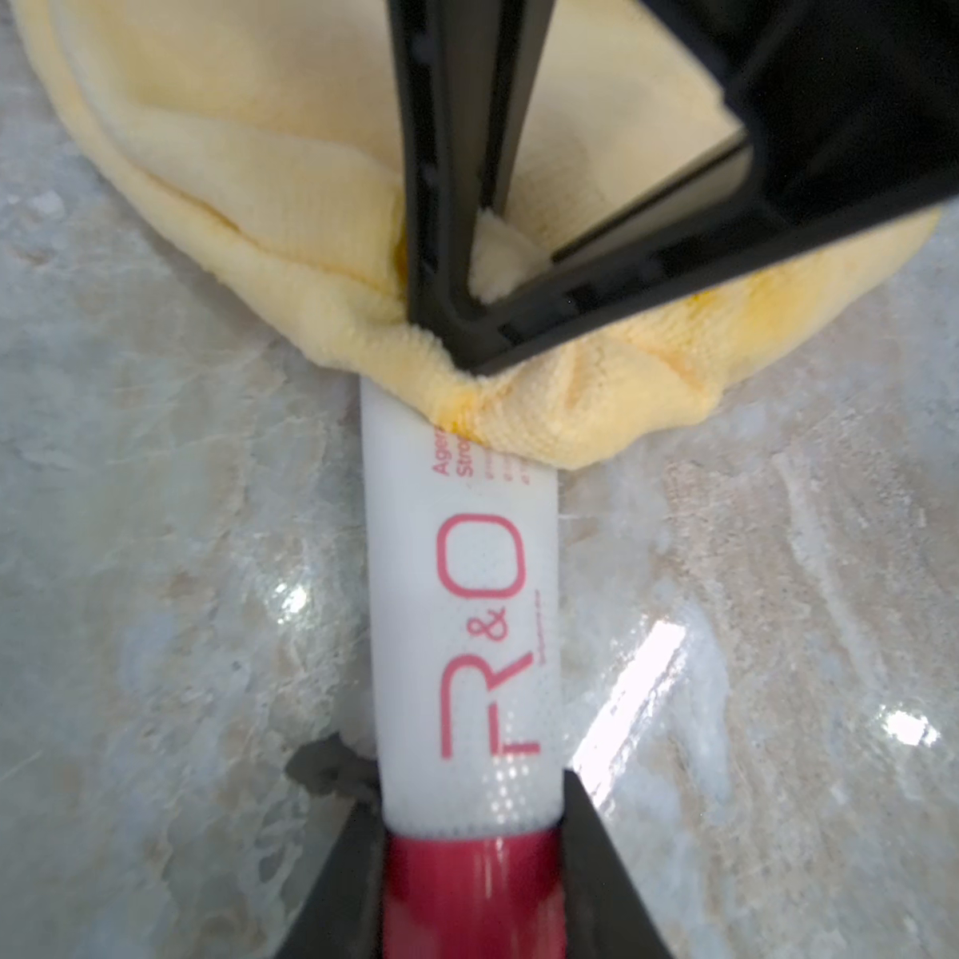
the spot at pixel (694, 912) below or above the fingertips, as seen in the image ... Below
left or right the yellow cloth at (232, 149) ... Left
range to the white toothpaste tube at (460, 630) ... 8.1 centimeters
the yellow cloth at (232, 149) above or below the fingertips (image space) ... Above
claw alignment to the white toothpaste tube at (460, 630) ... 0.3 centimeters left; 3.3 centimeters up
